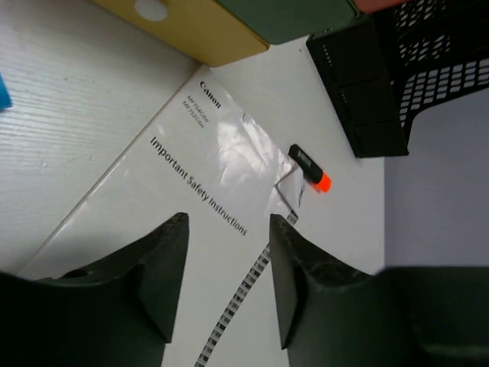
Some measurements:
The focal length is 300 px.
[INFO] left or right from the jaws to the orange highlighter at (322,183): Right.
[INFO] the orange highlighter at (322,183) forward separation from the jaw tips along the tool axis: 8.1 in.
